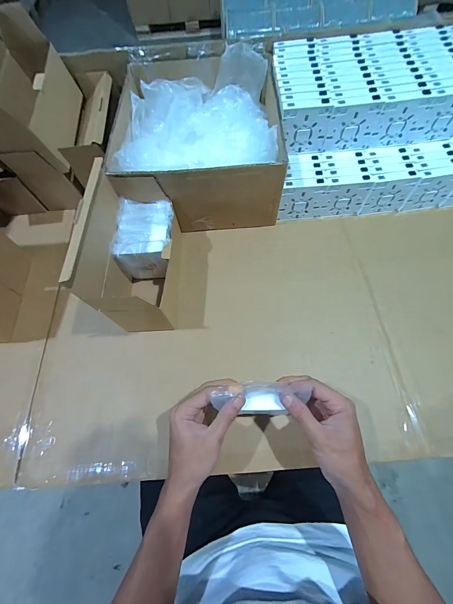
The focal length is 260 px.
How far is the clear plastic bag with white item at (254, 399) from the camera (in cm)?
31.7
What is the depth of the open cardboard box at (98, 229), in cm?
43.0
